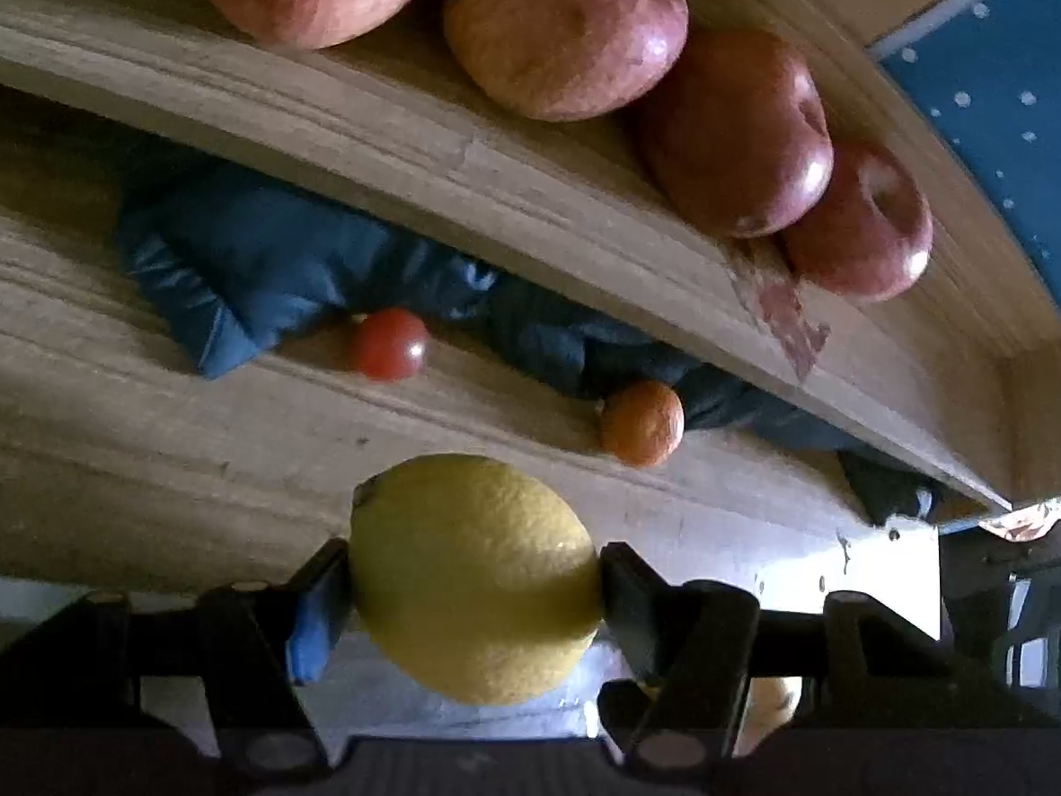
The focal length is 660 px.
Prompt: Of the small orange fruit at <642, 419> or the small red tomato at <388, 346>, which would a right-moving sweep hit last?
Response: the small orange fruit

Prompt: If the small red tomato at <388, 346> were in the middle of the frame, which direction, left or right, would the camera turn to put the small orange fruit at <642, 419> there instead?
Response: right

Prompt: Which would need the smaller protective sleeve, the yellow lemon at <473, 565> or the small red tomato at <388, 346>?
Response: the small red tomato

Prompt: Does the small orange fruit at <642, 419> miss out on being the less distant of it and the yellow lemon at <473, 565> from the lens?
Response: yes

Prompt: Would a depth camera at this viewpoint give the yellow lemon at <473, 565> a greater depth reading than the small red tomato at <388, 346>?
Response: no

